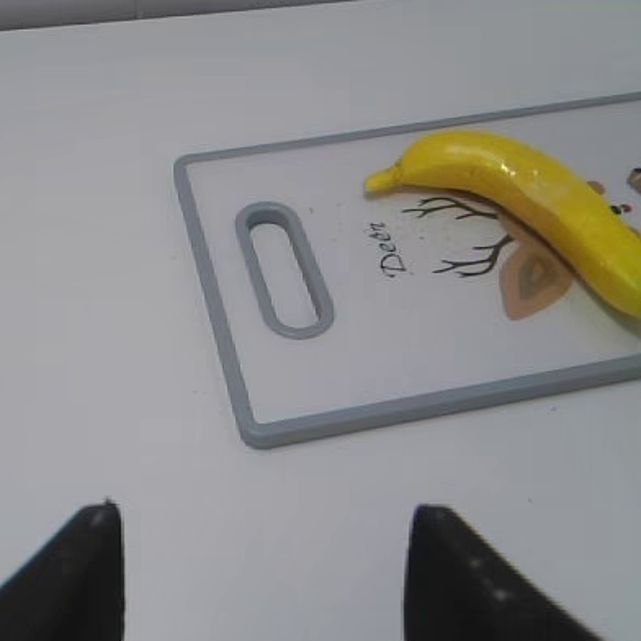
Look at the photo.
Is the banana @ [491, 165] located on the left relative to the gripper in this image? No.
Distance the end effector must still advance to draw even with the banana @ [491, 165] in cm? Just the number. 38.4
